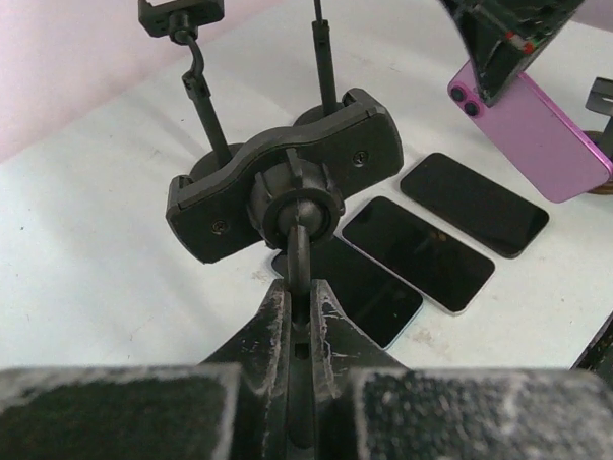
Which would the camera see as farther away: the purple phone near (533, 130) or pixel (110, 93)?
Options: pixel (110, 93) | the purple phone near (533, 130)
pixel (110, 93)
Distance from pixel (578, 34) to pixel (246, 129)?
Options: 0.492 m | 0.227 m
0.492 m
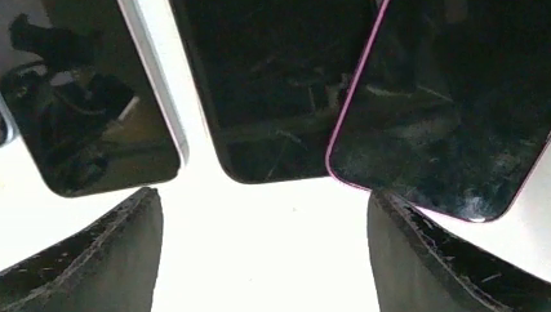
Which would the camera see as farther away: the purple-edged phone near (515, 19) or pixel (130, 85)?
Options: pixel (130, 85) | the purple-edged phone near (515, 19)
pixel (130, 85)
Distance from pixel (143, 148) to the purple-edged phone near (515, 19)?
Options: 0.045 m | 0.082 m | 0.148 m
0.148 m
